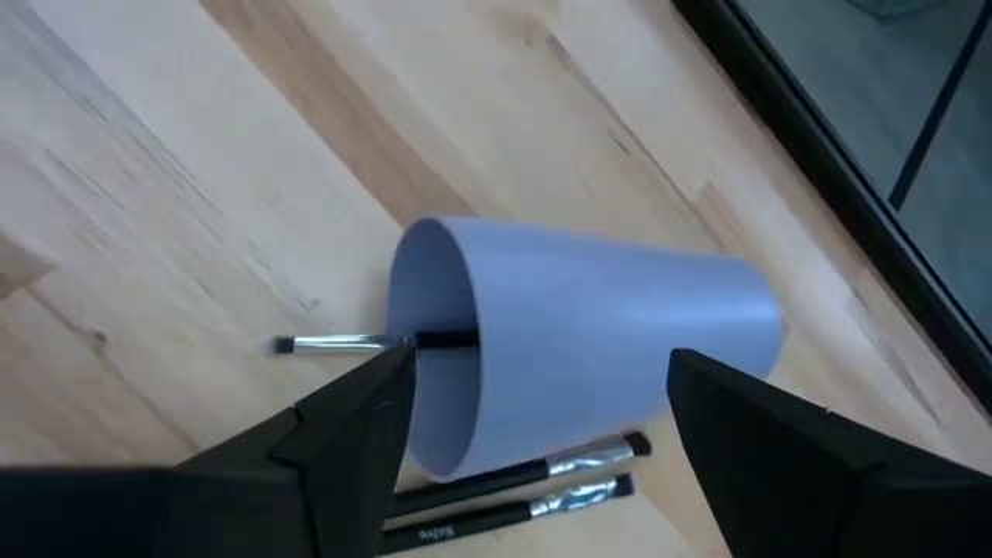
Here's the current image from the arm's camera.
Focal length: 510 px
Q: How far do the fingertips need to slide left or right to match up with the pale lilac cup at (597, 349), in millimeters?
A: 16 millimeters right
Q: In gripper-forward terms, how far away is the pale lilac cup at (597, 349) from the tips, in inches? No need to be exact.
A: About 1 inch
